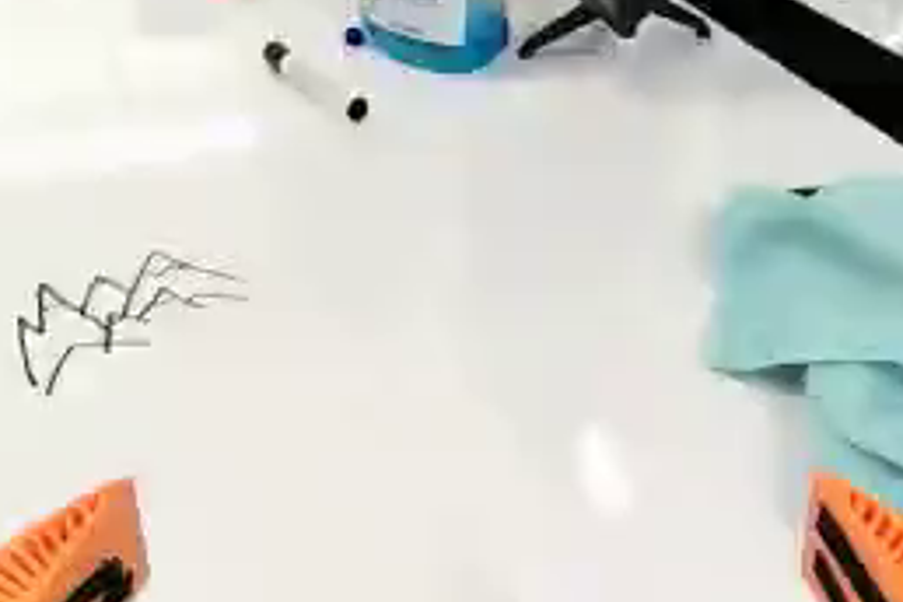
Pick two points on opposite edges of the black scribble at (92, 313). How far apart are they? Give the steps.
Physical span ≈ 8.7 cm
Edges: (19, 351), (194, 262)
Span in the image = √((194 - 19)² + (351 - 262)²) = 196 px
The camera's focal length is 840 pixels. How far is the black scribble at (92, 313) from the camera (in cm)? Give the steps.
Depth = focal length × physical span / span in the image = 840 × 8.7 / 196 = 37.3 cm
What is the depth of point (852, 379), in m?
0.323
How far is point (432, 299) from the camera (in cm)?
39.5
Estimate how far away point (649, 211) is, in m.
0.455
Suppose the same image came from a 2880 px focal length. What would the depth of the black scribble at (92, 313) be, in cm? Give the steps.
Depth = focal length × physical span / span in the image = 2880 × 8.7 / 196 = 127.8 cm
